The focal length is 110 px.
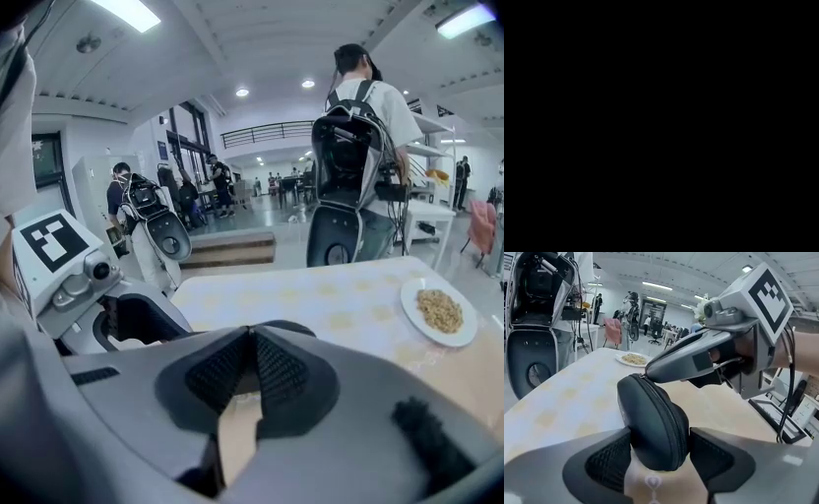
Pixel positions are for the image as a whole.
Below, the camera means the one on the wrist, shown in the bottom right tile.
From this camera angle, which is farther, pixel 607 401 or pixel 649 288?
pixel 649 288

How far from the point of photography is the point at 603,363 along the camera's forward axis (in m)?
0.341

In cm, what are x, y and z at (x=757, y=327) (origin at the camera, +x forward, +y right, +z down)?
(7.9, 8.5, -4.5)

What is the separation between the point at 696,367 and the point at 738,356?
5.4cm

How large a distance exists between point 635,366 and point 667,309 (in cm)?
499.1

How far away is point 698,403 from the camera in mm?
273

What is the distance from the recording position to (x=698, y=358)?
0.110m

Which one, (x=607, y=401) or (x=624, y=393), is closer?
(x=624, y=393)

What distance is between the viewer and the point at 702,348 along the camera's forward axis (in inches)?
4.16

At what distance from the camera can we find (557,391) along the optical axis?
0.180 meters

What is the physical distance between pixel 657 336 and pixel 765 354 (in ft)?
15.637

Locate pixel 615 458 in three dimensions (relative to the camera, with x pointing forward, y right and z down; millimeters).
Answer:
(65, -31, 54)

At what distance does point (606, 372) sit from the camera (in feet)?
0.994

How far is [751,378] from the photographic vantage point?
12.4 centimetres

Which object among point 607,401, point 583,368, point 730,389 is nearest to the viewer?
point 607,401

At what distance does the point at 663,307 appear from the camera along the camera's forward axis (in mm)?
4338

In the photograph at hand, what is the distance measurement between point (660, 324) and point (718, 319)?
4779 millimetres
